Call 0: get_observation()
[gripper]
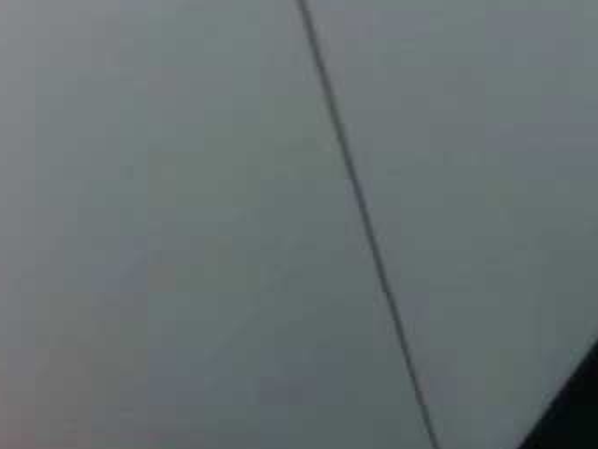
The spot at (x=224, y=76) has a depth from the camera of 467 mm.
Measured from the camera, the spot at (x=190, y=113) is 453 mm away.
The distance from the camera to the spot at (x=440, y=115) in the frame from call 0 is 582 mm.
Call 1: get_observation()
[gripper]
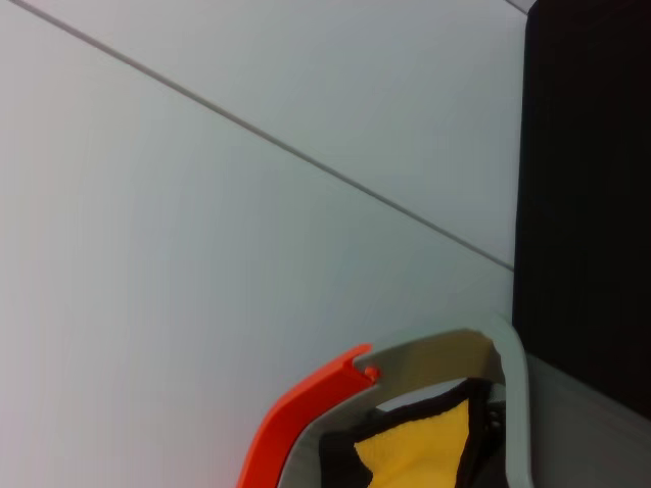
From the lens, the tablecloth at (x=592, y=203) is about 520 mm away.
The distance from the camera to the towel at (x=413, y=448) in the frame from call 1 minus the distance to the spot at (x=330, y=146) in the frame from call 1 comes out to -213 mm.
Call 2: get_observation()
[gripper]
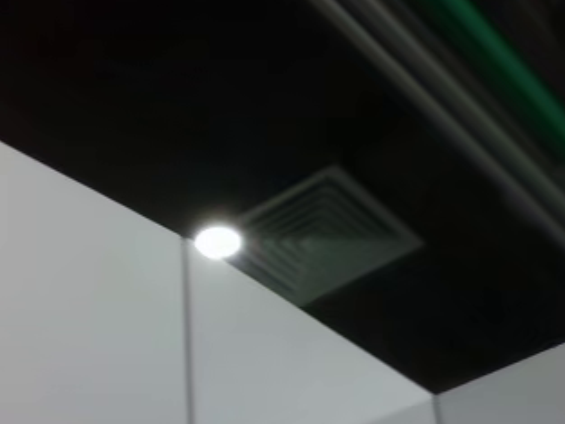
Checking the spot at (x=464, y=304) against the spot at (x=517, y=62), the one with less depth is the spot at (x=517, y=62).
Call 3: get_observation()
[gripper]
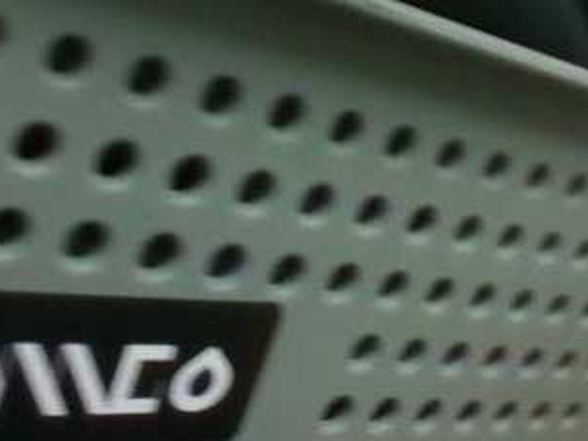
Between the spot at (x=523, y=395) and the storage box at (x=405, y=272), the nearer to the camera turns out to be the storage box at (x=405, y=272).
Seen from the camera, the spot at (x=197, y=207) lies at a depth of 150 mm.
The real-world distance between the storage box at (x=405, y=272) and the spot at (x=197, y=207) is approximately 43 mm.
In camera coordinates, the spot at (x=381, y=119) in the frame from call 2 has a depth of 2913 mm.
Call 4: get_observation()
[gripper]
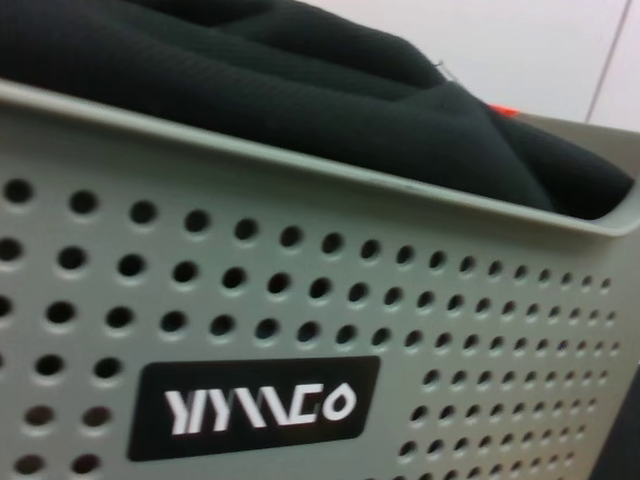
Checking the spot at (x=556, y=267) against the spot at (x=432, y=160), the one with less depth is the spot at (x=432, y=160).
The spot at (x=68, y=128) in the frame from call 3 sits 134 mm from the camera.
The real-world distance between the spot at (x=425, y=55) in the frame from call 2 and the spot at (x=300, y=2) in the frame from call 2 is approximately 352 mm.
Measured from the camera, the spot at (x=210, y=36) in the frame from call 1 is 513 mm away.
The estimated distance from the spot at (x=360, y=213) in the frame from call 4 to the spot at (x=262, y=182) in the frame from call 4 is 26 mm.
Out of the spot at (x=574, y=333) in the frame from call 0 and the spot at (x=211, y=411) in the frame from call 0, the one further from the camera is the spot at (x=574, y=333) in the frame from call 0.
